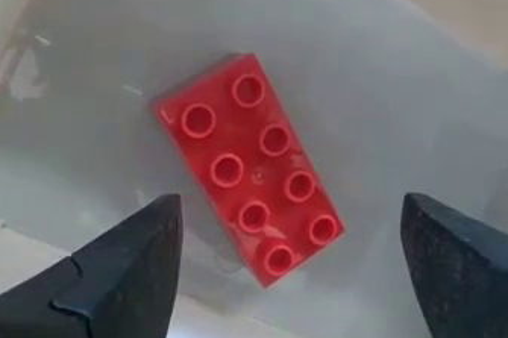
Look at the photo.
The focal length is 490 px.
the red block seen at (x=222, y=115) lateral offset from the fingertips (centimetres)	left by 1.9
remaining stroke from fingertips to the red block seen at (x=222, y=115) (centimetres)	3.9
